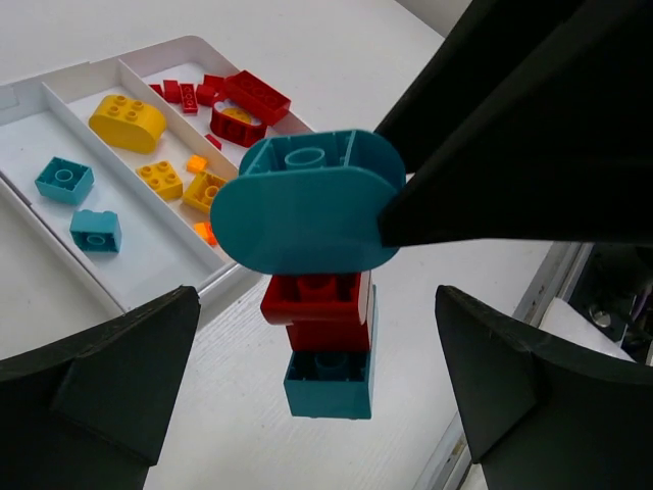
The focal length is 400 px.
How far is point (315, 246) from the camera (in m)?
0.126
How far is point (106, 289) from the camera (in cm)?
28.5
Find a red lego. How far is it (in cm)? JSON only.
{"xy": [250, 92], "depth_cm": 42.7}
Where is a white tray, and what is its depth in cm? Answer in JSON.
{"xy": [46, 109], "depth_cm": 39.2}
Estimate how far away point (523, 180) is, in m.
0.102
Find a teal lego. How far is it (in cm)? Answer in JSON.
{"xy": [302, 204], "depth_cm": 11.8}
